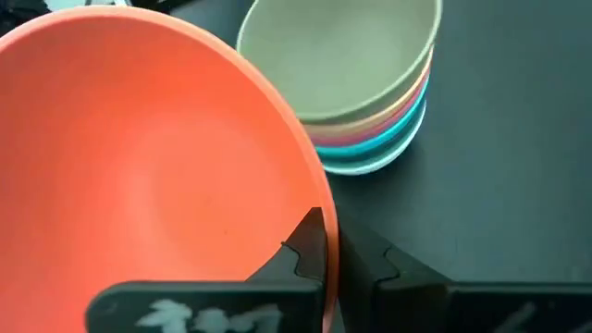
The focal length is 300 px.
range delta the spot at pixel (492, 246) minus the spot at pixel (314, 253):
22.5 cm
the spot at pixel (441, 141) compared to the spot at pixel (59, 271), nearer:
The spot at pixel (59, 271)
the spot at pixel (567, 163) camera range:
29.5 cm
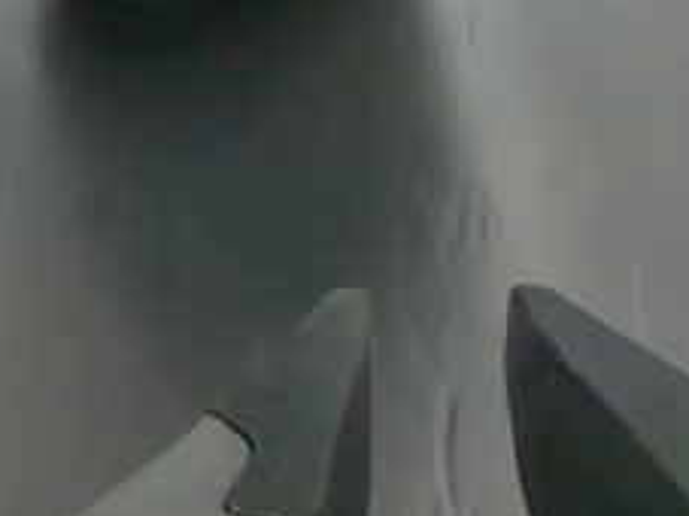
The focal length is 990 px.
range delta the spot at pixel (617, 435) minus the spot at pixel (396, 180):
-14.8 cm
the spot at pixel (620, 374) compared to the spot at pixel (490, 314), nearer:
The spot at pixel (620, 374)
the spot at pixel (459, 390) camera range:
18.8 cm
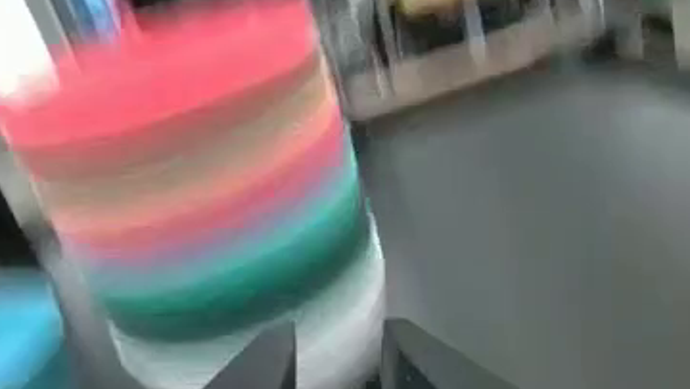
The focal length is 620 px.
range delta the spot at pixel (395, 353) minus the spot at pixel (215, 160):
-15.1 cm
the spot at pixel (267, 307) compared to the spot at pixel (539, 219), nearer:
The spot at pixel (267, 307)
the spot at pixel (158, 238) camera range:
24.6 cm
